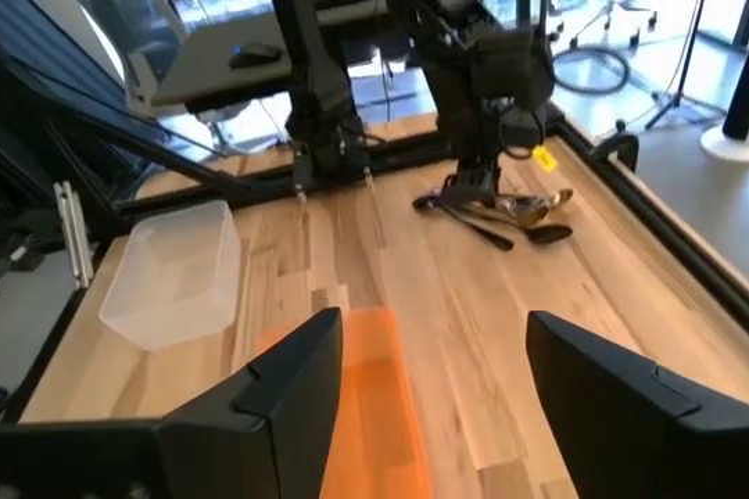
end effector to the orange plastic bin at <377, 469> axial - 7.3 in
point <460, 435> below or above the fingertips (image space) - below
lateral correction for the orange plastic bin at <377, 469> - 1.3 in to the left
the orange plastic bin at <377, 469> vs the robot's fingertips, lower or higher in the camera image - lower
